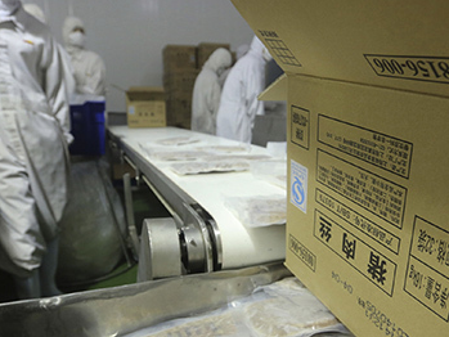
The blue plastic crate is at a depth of 7.1ft.
